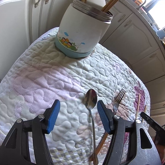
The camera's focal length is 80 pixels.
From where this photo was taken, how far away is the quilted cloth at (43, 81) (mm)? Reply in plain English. Looking through the camera, the quilted cloth at (43, 81) is about 137 mm away.
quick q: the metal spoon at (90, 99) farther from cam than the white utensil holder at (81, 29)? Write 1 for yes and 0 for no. 1
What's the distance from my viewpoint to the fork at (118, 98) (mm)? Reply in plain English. The z-distance from the camera to the fork at (118, 98) is 204 mm.
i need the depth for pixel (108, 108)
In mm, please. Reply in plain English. From the look of it, pixel (108, 108) is 179 mm from the camera.
